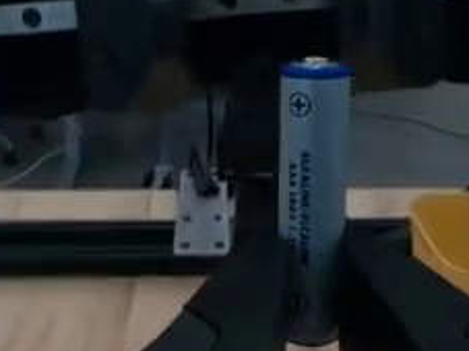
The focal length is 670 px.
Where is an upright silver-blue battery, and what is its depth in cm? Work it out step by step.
Pixel: (310, 184)
Edges: (310, 344), (316, 59)
Size in the image = √((316 - 310)² + (344 - 59)²) = 285 px
Real size ≈ 4.2 cm
Depth = focal length · real size / size in the image = 670 · 4.2 / 285 = 9.9 cm
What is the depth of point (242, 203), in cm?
60.6
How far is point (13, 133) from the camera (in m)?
3.32
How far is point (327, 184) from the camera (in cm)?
9.7
